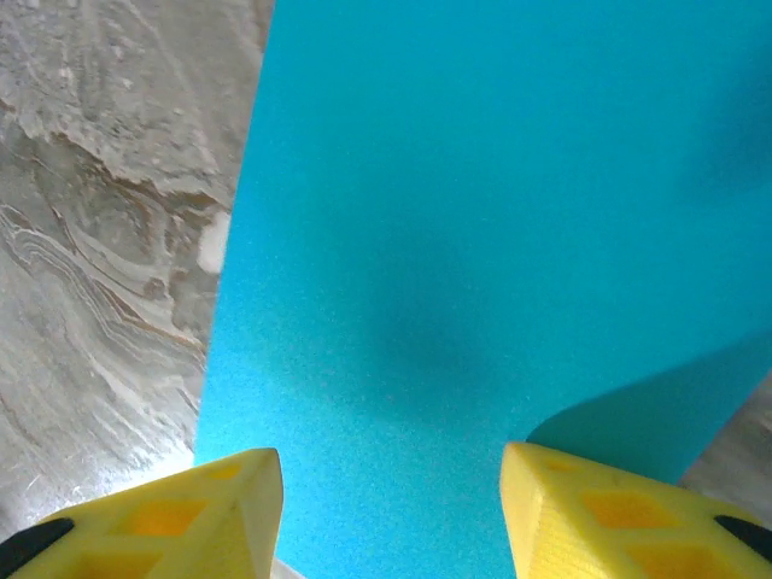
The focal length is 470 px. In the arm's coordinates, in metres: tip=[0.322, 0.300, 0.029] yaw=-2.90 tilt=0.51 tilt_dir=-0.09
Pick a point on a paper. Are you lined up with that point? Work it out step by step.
Paper: pixel (483, 241)
Going straight down, the gripper lands at: (413, 443)
Offset right in the picture ~ 0.014 m
Offset up in the picture ~ 0.045 m
Picture right, in the arm's axes = (cos(yaw), sin(yaw)) = (cos(-2.90), sin(-2.90)) = (-0.971, -0.239)
Picture up, in the arm's axes = (-sin(yaw), cos(yaw)) = (0.239, -0.971)
Move = offset right * picture right + offset up * picture up = 0.014 * (-0.971, -0.239) + 0.045 * (0.239, -0.971) = (-0.003, -0.047) m
New position = tip + move = (0.322, 0.300) + (-0.003, -0.047) = (0.319, 0.253) m
Distance to move = sqrt((-0.003)**2 + (-0.047)**2) = 0.047 m
Lined up (within 0.02 m)? 0.047 >= 0.02, so no
